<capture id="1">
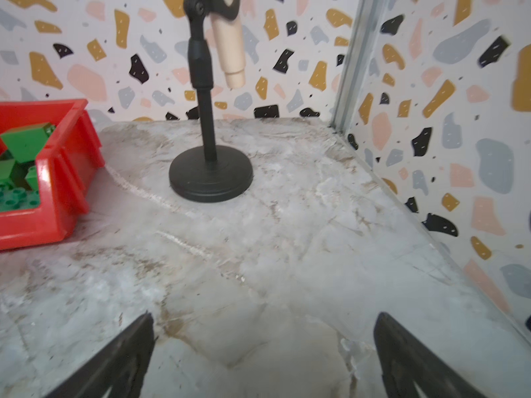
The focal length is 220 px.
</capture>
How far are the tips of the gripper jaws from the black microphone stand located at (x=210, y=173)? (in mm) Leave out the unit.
220

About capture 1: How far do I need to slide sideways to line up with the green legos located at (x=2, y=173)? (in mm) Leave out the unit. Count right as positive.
-275

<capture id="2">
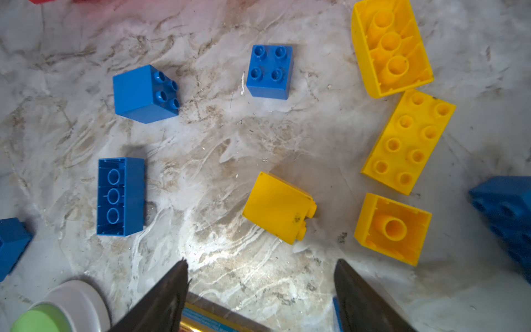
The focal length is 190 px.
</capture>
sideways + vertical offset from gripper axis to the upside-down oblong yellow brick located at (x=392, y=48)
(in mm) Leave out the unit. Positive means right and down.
+91, -96

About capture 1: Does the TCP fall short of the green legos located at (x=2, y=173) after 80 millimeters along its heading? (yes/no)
Yes

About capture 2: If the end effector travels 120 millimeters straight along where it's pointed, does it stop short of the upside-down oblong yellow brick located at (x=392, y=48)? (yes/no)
No

